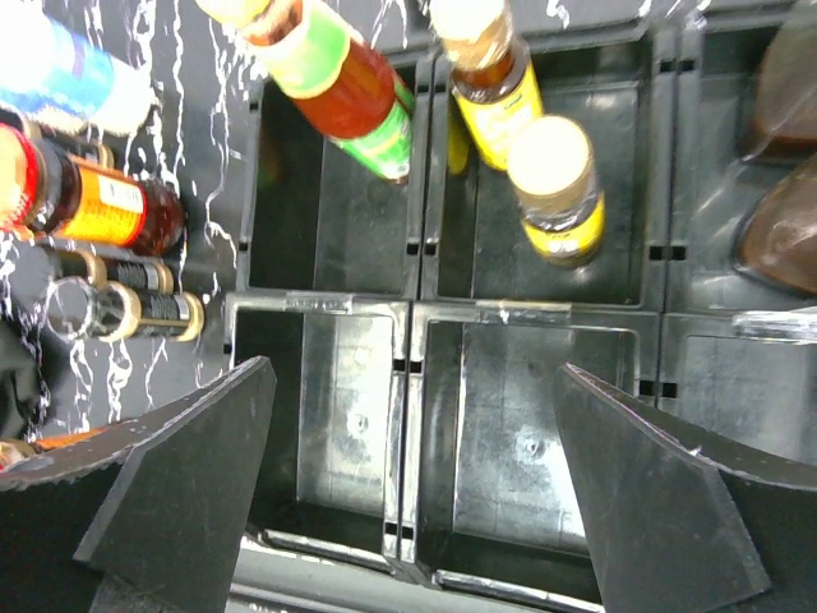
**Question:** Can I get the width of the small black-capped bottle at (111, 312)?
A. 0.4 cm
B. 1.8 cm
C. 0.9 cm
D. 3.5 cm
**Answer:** D.

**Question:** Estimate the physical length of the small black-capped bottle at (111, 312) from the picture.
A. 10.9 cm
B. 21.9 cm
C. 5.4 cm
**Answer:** A.

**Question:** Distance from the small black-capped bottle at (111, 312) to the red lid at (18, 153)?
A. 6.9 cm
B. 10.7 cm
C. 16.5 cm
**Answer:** B.

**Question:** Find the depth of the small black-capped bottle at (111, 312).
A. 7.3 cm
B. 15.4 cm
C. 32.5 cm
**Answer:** C.

